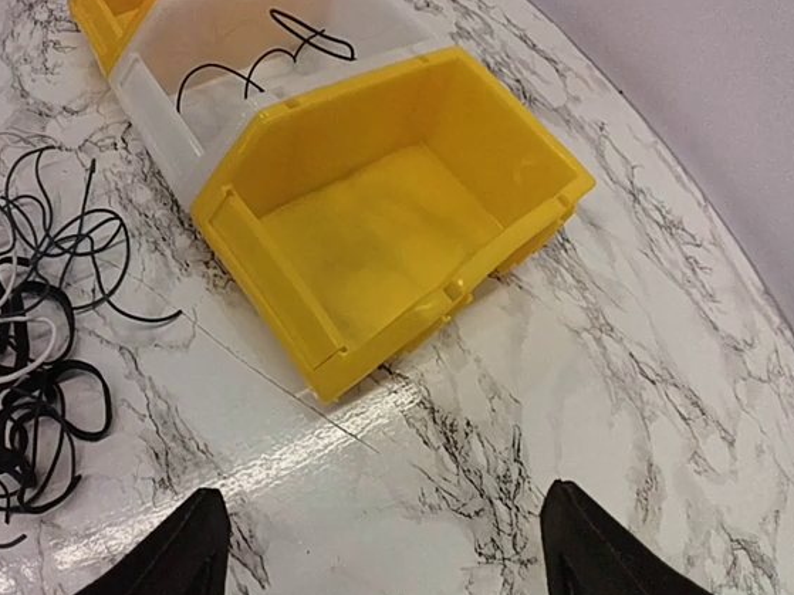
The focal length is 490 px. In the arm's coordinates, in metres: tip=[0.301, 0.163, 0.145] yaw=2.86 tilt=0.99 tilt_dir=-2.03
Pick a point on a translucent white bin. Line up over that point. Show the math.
Translucent white bin: pixel (216, 22)
Spot straight below the gripper: (309, 517)
Offset right in the image ≈ -0.088 m
Offset up in the image ≈ 0.272 m
Image right, in the arm's axes = (cos(yaw), sin(yaw)) = (cos(2.86), sin(2.86)) = (-0.961, 0.278)
Image up, in the arm's axes = (-sin(yaw), cos(yaw)) = (-0.278, -0.961)
Move = offset right · image right + offset up · image up = -0.088 · (-0.961, 0.278) + 0.272 · (-0.278, -0.961) = (0.009, -0.286) m
New position = tip + move = (0.301, 0.163) + (0.009, -0.286) = (0.310, -0.123) m
Length of the move = √(0.009² + (-0.286)²) = 0.286 m
Already lined up (within 0.02 m)? 0.286 ≥ 0.02, so no
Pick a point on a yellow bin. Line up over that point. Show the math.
Yellow bin: pixel (371, 196)
Spot straight below the gripper: (309, 517)
Offset right in the image ≈ 0.028 m
Offset up in the image ≈ 0.185 m
Image right, in the arm's axes = (cos(yaw), sin(yaw)) = (cos(2.86), sin(2.86)) = (-0.961, 0.278)
Image up, in the arm's axes = (-sin(yaw), cos(yaw)) = (-0.278, -0.961)
Move = offset right · image right + offset up · image up = 0.028 · (-0.961, 0.278) + 0.185 · (-0.278, -0.961) = (-0.078, -0.170) m
New position = tip + move = (0.301, 0.163) + (-0.078, -0.170) = (0.223, -0.007) m
Length of the move = √((-0.078)² + (-0.170)²) = 0.187 m
Already lined up (within 0.02 m)? 0.187 ≥ 0.02, so no
